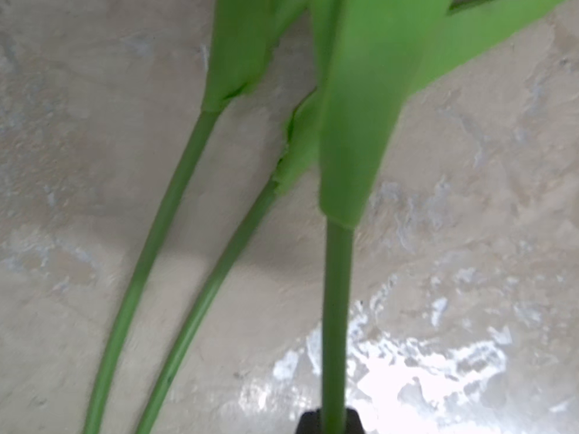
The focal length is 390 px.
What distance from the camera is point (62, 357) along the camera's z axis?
14.9 centimetres

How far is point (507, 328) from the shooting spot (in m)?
0.13

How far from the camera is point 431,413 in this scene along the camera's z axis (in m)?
0.14

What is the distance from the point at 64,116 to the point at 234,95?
0.183ft

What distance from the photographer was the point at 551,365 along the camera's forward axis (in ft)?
0.42

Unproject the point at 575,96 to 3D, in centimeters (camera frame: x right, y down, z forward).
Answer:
(8.8, -3.5, 11.2)

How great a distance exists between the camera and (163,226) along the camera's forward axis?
135 mm

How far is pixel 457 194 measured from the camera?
12.2cm

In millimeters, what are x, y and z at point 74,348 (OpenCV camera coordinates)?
(-74, 43, 147)

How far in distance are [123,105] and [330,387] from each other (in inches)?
4.06

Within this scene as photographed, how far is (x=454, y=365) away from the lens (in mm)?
131

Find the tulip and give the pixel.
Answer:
(372,50)

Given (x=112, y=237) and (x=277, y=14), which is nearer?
(x=277, y=14)

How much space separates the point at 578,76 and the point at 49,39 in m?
0.16

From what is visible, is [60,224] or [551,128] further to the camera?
[60,224]

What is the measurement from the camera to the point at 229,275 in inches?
5.33

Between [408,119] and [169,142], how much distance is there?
0.08 meters

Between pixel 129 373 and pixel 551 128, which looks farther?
pixel 129 373
